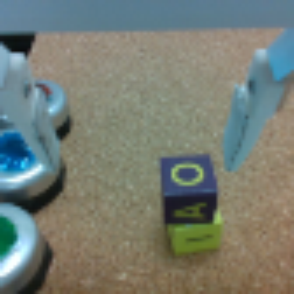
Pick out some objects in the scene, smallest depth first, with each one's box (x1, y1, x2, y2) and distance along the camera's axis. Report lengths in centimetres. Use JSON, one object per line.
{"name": "silver round push button", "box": [0, 203, 46, 294], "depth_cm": 24.1}
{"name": "yellow-green letter block", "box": [168, 210, 224, 256], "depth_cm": 26.0}
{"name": "silver round push button", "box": [0, 130, 60, 203], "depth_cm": 28.1}
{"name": "silver round push button", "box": [35, 80, 70, 130], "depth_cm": 35.1}

